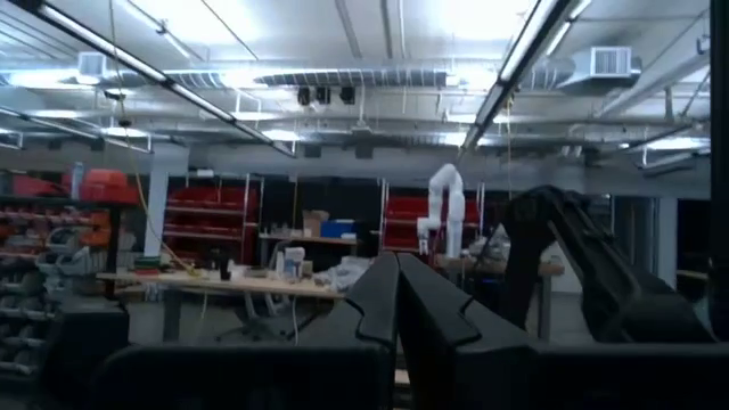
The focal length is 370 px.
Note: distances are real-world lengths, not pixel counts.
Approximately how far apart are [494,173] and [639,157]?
6.357 ft

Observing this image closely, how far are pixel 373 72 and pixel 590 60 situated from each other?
193.8 centimetres

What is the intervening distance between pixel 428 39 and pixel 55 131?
5395 millimetres

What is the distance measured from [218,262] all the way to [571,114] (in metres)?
4.21

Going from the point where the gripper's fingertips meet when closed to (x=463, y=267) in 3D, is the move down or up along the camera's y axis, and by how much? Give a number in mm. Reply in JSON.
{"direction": "down", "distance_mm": 355}

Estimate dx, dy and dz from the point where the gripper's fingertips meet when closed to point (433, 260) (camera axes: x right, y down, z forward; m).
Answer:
(0.448, 0.339, 2.436)

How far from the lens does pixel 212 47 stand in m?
3.96

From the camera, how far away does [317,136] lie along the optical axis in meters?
5.11

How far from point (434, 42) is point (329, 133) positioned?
1940mm

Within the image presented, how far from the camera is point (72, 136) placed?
5.29 m

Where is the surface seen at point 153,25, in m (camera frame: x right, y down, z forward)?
(-2.188, -1.871, 3.738)

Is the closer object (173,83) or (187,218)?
(173,83)

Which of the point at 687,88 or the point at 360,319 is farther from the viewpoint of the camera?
the point at 687,88

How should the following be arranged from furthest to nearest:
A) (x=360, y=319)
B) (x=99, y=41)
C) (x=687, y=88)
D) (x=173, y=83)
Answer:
(x=687, y=88) > (x=173, y=83) > (x=99, y=41) > (x=360, y=319)

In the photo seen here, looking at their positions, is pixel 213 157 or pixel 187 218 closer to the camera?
pixel 187 218

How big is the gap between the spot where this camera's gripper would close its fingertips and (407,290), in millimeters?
24

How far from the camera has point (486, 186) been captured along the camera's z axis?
16.531 ft

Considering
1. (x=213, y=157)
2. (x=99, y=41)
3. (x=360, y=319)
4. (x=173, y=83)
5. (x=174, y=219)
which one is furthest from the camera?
(x=213, y=157)

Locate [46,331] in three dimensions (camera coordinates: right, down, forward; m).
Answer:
(-2.006, 0.774, 2.283)

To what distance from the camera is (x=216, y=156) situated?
5262 mm

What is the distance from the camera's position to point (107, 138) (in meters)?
5.28

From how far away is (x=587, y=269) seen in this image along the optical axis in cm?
38.4

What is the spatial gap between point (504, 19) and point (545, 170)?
246.3 cm

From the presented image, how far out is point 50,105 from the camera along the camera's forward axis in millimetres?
4921

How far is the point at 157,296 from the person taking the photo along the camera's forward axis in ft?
14.12

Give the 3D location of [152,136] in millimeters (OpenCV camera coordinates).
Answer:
(-3099, -1042, 5284)

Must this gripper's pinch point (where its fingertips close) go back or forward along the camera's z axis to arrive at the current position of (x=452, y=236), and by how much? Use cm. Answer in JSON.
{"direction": "forward", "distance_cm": 229.6}
